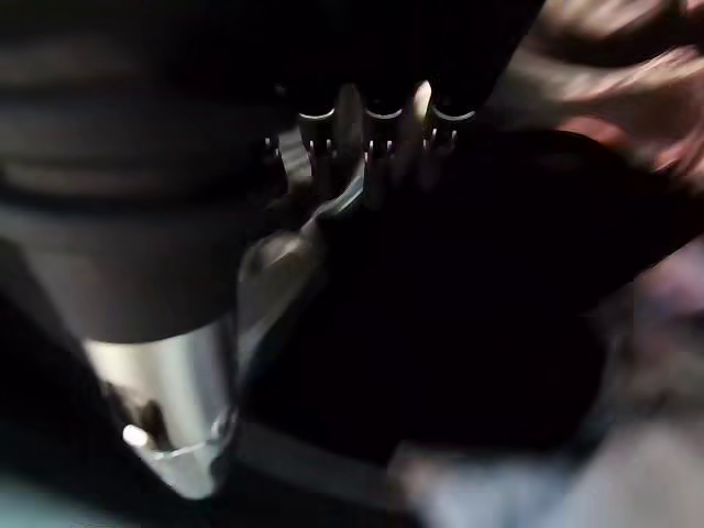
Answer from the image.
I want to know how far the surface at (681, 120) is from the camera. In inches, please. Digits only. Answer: 6.8
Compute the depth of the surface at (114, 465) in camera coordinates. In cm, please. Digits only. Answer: 12.9
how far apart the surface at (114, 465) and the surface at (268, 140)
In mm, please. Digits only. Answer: 137
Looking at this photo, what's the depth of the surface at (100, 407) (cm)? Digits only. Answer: 13.6
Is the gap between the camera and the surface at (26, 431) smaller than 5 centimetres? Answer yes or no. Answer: No.
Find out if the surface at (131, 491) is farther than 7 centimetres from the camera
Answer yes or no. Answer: Yes.
